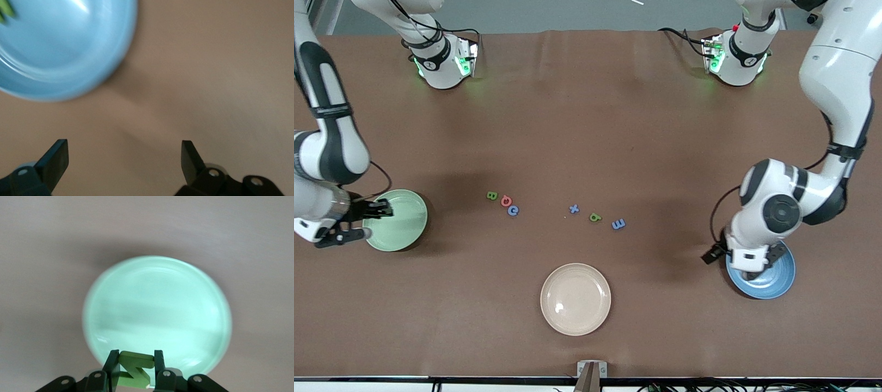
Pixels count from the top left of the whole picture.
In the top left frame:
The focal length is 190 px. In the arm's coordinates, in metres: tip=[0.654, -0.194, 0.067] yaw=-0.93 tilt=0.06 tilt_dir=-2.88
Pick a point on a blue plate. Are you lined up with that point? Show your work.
Blue plate: at (75, 55)
Going straight down, the gripper lands at: (129, 120)
Gap right in the picture ≈ -0.059 m
Gap up in the picture ≈ 0.080 m
Picture right, in the arm's axes = (cos(yaw), sin(yaw)) = (cos(-0.93), sin(-0.93)) = (0.598, -0.802)
Picture up, in the arm's axes = (-sin(yaw), cos(yaw)) = (0.802, 0.598)
Move = gap right × picture right + gap up × picture up = -0.059 × (0.598, -0.802) + 0.080 × (0.802, 0.598) = (0.029, 0.095) m
Goal = tip + move = (0.654, -0.194) + (0.029, 0.095) = (0.683, -0.099) m
Distance to move = √(0.029² + 0.095²) = 0.099 m
Lined up (within 0.02 m)? 0.099 ≥ 0.02, so no
